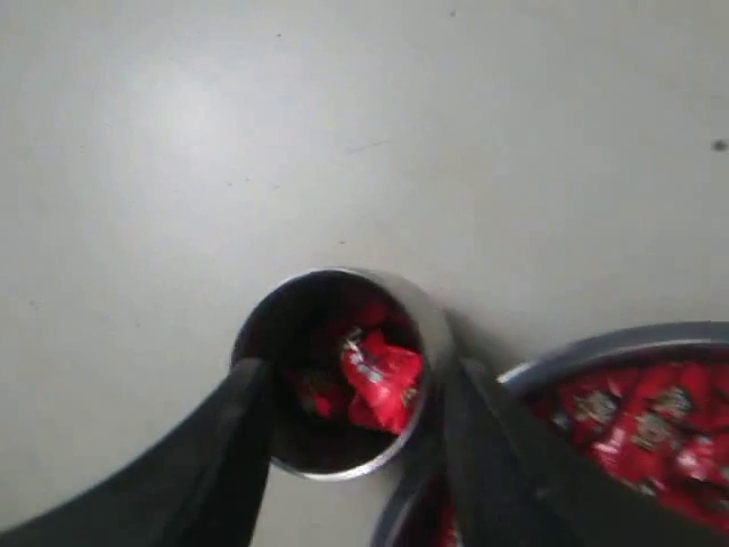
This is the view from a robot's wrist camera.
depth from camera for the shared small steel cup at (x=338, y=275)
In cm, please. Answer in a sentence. I'd estimate 18.0 cm.
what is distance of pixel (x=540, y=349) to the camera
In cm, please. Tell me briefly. Approximately 23.1 cm.
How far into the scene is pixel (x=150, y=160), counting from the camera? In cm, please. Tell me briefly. Around 29.4 cm.
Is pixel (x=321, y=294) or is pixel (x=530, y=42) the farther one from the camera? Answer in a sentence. It's pixel (x=530, y=42).
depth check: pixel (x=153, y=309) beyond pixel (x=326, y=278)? Yes.
